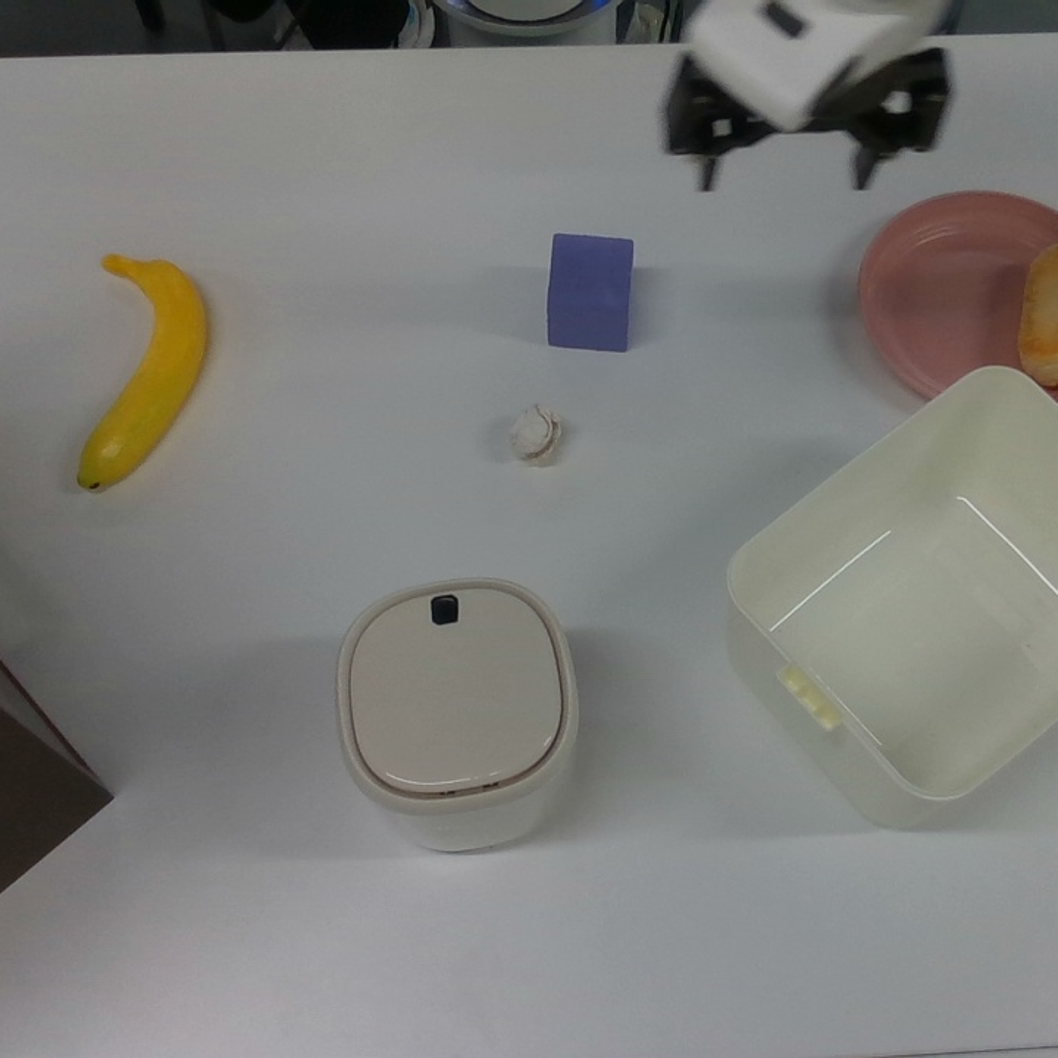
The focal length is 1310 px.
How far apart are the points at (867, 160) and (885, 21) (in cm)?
18.8
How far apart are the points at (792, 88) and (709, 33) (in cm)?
4.5
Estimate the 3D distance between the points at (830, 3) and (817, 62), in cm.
2.5
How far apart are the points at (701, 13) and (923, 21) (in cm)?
10.1
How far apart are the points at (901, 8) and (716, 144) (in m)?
0.168
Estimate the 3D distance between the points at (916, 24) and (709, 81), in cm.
12.3
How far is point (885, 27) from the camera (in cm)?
56.7
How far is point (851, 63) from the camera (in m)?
0.580
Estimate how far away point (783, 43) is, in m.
0.565
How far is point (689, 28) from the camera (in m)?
0.576
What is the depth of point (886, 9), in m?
0.562
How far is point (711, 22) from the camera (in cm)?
57.0
